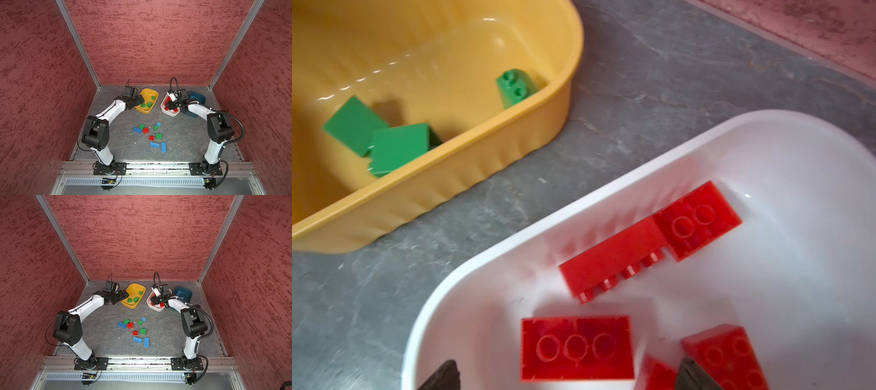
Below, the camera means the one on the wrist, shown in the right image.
what's the in-plane offset to the white container located at (827, 240) from the tool tip's line
6.2 inches right, 0.3 inches up
I need the approach-axis distance from the fingertips to the white container located at (827, 240).
2.9 inches
